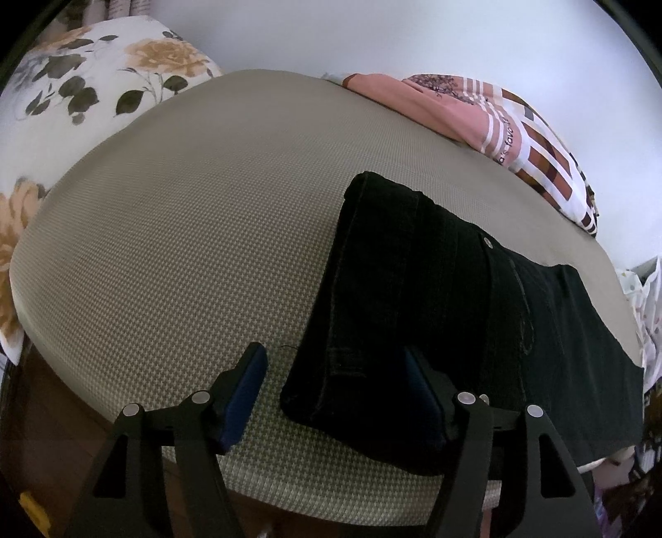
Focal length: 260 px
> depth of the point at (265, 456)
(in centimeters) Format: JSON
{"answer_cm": 9.9}
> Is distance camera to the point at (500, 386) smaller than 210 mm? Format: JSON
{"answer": true}
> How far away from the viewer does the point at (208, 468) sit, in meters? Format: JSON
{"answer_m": 0.045}
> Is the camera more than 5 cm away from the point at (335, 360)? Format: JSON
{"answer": true}
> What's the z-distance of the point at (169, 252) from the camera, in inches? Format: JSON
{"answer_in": 5.7}
